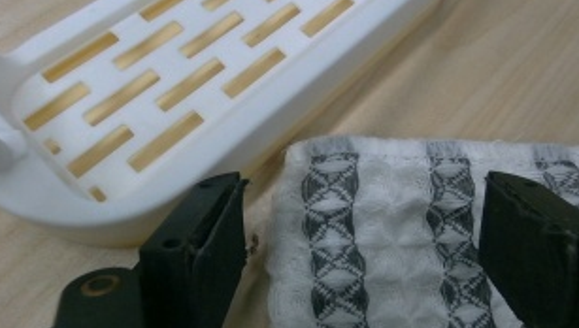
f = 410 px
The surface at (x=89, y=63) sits 12.2 centimetres from the camera.
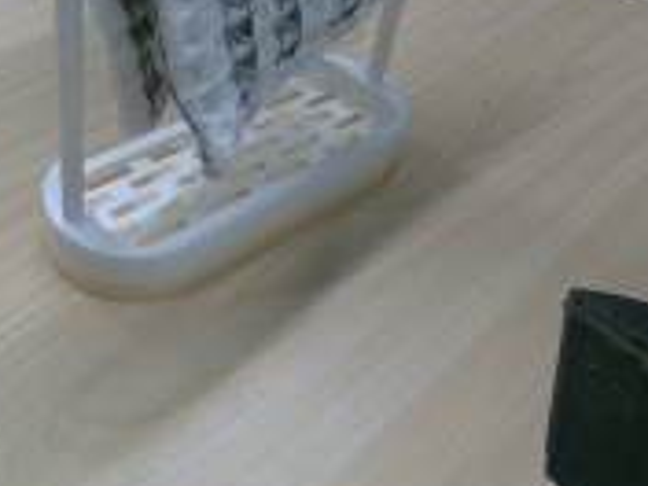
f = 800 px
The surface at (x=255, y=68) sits 23.5 centimetres from the camera.
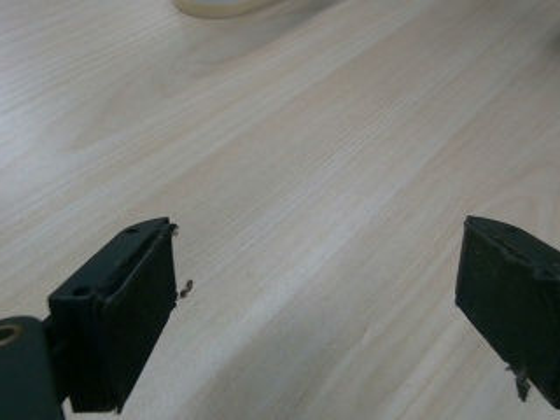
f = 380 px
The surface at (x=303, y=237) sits 16.5 centimetres from the camera.
